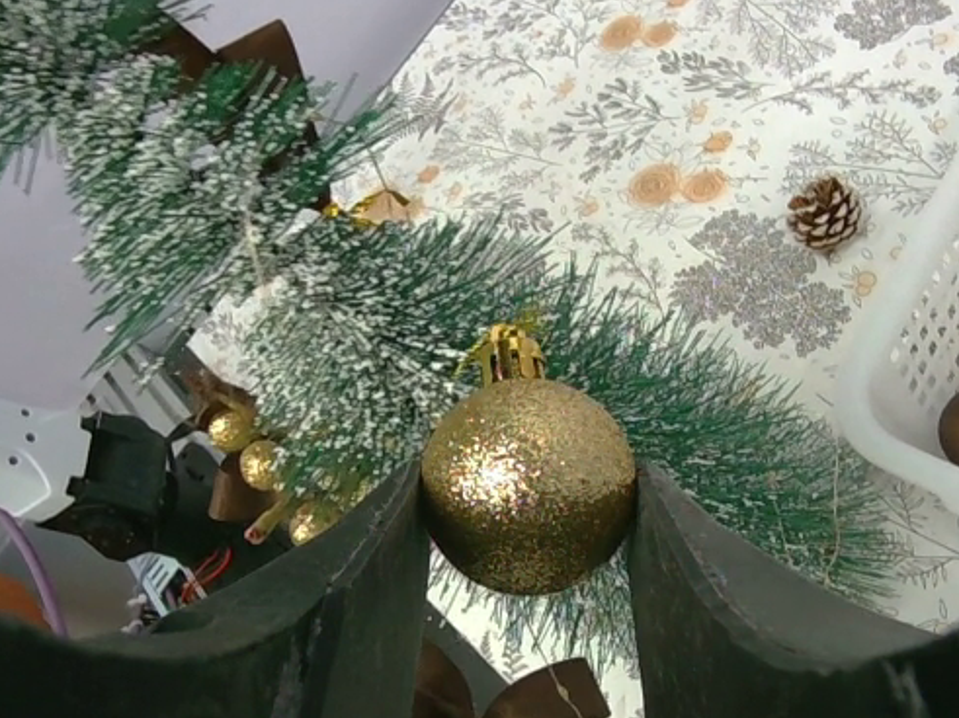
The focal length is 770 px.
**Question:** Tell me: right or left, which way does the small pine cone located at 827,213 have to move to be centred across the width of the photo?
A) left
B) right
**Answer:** A

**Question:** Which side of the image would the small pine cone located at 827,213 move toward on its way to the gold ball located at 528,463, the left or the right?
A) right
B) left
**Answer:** B

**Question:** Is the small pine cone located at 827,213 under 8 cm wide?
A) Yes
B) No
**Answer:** A

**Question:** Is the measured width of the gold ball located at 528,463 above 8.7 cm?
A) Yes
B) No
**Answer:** B

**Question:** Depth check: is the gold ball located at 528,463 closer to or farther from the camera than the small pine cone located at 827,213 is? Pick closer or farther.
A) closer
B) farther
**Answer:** A

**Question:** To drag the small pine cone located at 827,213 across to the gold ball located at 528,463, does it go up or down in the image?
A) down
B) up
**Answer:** A

